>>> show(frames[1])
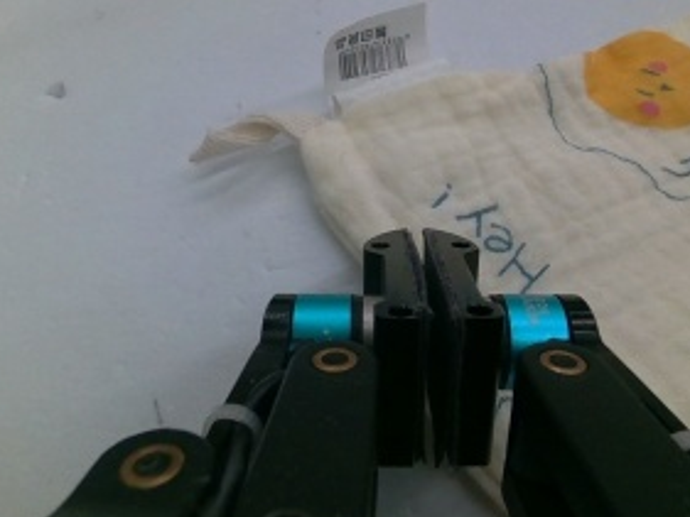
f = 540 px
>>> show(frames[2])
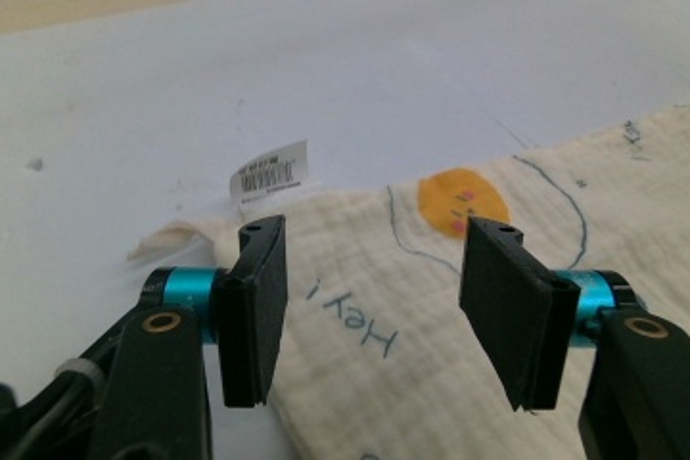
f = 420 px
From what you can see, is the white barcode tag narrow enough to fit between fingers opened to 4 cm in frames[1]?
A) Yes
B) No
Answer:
A
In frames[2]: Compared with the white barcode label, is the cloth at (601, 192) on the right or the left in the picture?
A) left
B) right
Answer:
B
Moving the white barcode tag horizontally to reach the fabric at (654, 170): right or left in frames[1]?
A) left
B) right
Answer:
B
